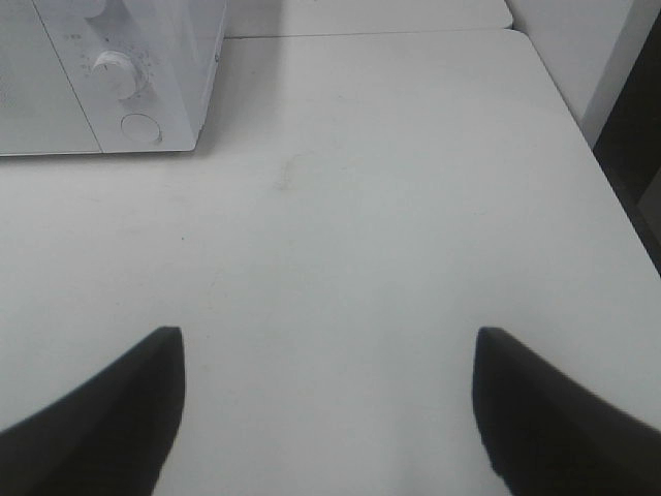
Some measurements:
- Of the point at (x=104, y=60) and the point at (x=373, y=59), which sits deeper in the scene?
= point at (x=373, y=59)
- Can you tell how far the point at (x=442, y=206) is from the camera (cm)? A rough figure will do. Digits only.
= 48
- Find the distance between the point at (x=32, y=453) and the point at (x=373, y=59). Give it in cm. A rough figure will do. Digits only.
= 64
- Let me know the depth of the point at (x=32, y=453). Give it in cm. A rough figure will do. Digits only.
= 7
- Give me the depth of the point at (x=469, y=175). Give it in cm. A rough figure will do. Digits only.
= 51
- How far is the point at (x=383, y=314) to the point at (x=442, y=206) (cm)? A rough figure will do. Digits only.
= 13
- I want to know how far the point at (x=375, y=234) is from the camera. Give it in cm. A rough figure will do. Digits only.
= 46
